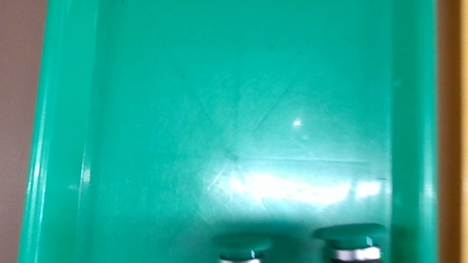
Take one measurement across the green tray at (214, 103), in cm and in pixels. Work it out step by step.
Physical size ≈ 24.8 cm
Opposite edges: (29, 173), (435, 173)
Apparent size = 435 − 29 = 406 px
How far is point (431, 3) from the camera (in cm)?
20.9
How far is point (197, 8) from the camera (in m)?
0.237
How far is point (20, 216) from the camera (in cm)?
22.7
